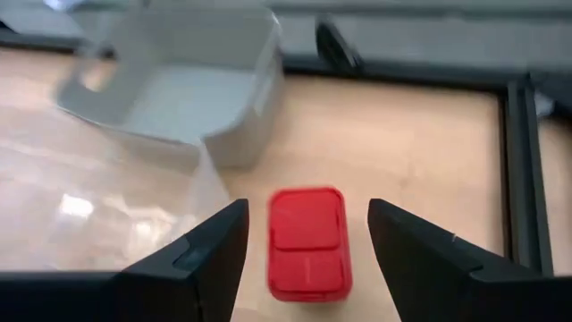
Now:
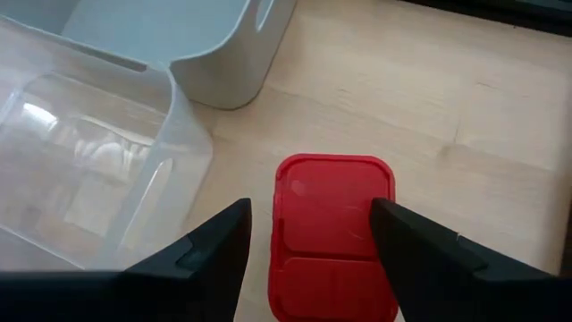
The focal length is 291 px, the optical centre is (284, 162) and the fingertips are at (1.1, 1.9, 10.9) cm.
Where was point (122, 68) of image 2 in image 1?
[166, 145]
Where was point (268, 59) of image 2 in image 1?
[267, 131]
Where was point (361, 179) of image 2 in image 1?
[324, 201]
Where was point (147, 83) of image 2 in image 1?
[182, 155]
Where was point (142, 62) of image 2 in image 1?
[179, 139]
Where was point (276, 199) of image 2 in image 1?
[269, 218]
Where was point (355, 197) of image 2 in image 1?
[320, 212]
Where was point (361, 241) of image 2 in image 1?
[326, 239]
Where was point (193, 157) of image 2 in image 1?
[215, 207]
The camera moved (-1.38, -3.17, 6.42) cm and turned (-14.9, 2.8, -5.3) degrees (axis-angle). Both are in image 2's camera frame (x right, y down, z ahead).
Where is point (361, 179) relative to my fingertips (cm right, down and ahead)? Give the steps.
In image 1: (324, 201)
Lens distortion: small
With the camera's turn undone = (324, 201) rotated by (14.9, -2.8, 5.3) degrees = (309, 128)
Shift in x = 309 - 361 = -52 px
Pixels from centre = 309 - 284 = 25 px
Depth = (focal length * move right - pixels from centre * move ahead) / shift = (291 * (-1.38) - 25 * 6.42) / (-52) = (-401.58 - 160.5) / (-52) = -562.08 / (-52) = 10.8 cm
Right of the camera = (x - centre x) * depth / focal length = (361 - 284) * 10.8 / 291 = 2.9 cm
Down from the camera = (y - centre y) * depth / focal length = (179 - 162) * 10.8 / 291 = 0.6 cm
From the fingertips = (right, down, depth) - fingertips = (2.9, 0.6, 10.8) - (1.1, 1.9, 10.9) = (1.8, -1.3, -0.1) cm
Is that point where the fingertips would close? maybe
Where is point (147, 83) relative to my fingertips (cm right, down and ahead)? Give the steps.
In image 1: (182, 155)
Lens distortion: small
With the camera's turn undone = (182, 155) rotated by (14.9, -2.8, 5.3) degrees = (165, 65)
Shift in x = 165 - 147 = 18 px
Pixels from centre = 165 - 284 = -119 px
Depth = (focal length * move right - pixels from centre * move ahead) / shift = (291 * (-1.38) - (-119) * 6.42) / 18 = (-401.58 - (-763.98)) / 18 = 362.4 / 18 = 20.1 cm
Right of the camera = (x - centre x) * depth / focal length = (147 - 284) * 20.1 / 291 = -9.5 cm
Down from the camera = (y - centre y) * depth / focal length = (83 - 162) * 20.1 / 291 = -5.5 cm
From the fingertips = (right, down, depth) - fingertips = (-9.5, -5.5, 20.1) - (1.1, 1.9, 10.9) = (-10.6, -7.4, 9.2) cm
Is that point where the fingertips would close? no
